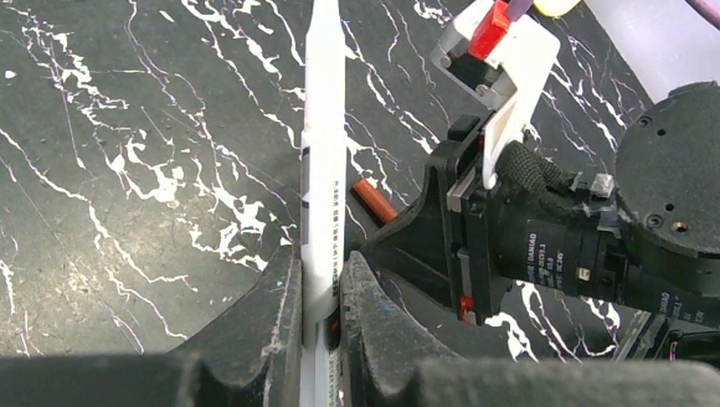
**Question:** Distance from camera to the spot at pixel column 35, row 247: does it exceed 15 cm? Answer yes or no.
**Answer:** yes

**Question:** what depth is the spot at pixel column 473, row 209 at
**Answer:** 24.9 cm

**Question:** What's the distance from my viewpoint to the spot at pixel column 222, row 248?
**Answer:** 31.5 cm

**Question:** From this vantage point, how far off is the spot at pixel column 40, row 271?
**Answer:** 26.1 cm

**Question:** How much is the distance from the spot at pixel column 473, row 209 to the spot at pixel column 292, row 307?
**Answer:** 16.3 cm

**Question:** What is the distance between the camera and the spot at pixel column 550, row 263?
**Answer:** 25.6 cm

